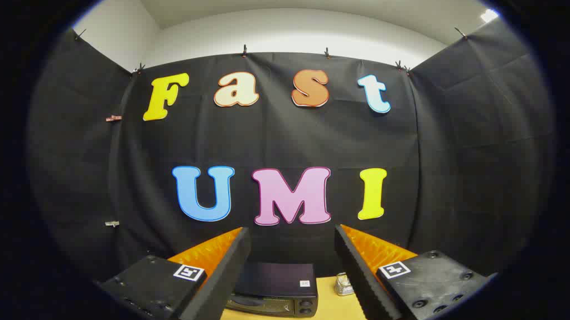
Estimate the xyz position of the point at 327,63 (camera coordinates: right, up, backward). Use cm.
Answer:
(26.6, 71.6, -100.1)

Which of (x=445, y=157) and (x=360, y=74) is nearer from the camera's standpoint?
(x=445, y=157)

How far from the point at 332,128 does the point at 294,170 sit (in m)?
0.32

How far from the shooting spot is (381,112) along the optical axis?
95.9cm

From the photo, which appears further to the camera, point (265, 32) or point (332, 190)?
point (265, 32)

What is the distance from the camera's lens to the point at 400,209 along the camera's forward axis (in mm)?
851

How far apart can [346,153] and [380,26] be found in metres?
1.62

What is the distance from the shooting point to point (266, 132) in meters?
0.88

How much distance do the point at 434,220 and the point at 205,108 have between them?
60.60 inches

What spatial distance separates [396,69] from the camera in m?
1.06

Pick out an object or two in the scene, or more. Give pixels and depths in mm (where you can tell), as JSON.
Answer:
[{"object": "small shiny metallic container", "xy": [343, 284], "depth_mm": 534}, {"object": "toaster oven", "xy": [273, 290]}, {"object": "small white sticker", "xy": [304, 282], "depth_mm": 448}]

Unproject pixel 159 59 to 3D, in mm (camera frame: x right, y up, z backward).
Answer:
(-1016, 887, -962)

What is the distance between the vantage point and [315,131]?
2.944 feet

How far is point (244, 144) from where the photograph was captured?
33.73 inches

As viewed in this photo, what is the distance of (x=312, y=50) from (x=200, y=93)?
819 millimetres

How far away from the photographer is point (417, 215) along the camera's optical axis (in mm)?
865

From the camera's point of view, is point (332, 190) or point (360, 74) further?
point (360, 74)

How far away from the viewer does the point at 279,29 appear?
1.07 m
